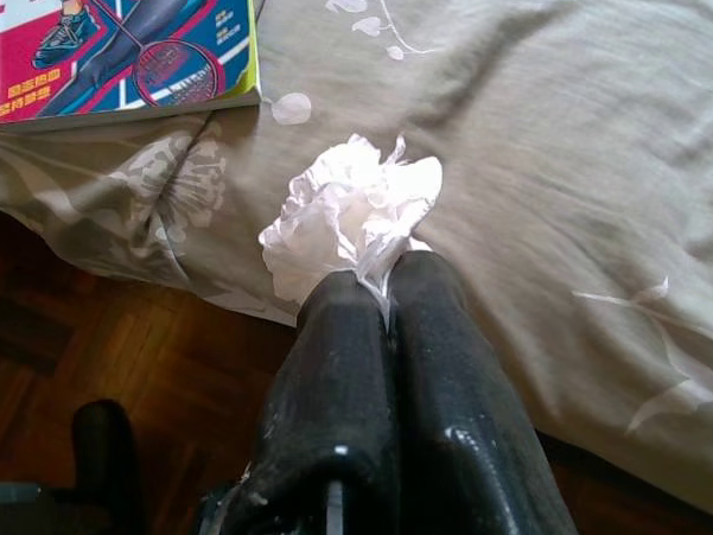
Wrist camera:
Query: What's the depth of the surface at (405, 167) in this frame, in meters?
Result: 0.116m
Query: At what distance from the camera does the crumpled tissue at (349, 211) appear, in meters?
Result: 0.103m
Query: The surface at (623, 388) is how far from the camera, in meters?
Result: 0.219m
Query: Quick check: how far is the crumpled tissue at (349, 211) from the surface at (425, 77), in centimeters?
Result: 13.7cm
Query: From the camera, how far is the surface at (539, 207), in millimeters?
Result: 203mm
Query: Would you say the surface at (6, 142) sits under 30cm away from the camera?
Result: Yes
